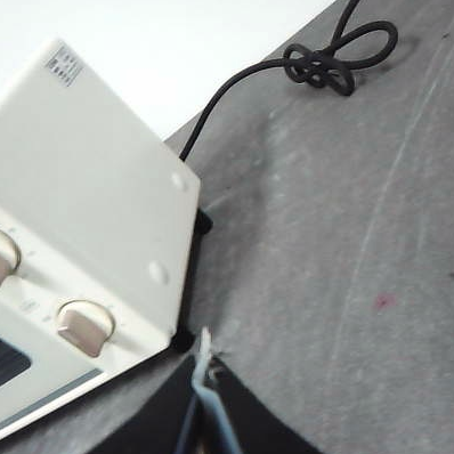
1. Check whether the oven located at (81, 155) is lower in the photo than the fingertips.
no
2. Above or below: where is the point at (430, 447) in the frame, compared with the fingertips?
below
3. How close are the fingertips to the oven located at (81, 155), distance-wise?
25.6cm
